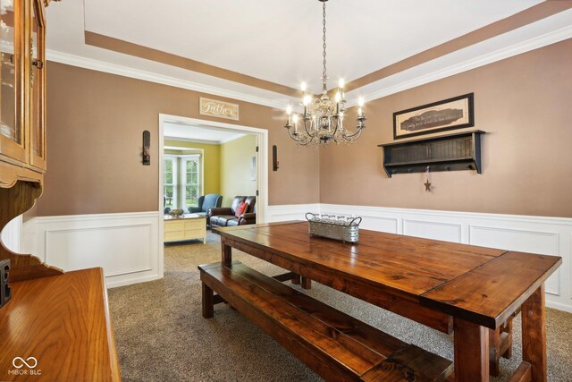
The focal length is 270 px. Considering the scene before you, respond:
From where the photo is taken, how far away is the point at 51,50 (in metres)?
2.76

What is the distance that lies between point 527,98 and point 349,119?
7.60 feet

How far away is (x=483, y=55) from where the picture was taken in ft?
9.57

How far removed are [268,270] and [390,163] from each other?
2.26m

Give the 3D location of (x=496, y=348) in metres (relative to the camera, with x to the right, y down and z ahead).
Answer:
(1.23, 0.92, 1.57)

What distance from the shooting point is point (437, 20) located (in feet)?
8.31

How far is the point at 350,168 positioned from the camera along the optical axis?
175 inches

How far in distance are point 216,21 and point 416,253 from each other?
2.60m

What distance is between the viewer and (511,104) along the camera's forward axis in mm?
2781

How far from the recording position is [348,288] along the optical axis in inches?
52.7

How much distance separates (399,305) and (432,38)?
2.93 meters

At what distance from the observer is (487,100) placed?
295cm

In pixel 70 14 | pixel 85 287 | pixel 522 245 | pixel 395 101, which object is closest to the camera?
pixel 85 287

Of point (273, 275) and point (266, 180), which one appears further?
point (266, 180)

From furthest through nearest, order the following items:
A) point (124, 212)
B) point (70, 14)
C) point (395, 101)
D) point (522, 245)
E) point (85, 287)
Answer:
point (395, 101) > point (124, 212) > point (522, 245) > point (70, 14) > point (85, 287)

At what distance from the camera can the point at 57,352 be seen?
2.34 ft

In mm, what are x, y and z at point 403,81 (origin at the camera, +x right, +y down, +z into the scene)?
(1589, -1474, 3631)

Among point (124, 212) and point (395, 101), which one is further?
point (395, 101)

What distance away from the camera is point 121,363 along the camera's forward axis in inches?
69.9

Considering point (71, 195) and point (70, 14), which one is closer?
point (70, 14)

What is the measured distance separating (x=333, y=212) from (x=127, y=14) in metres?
3.80

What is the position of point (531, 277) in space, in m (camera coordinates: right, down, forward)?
(1.08, 0.38, 1.18)

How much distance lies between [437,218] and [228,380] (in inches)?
117
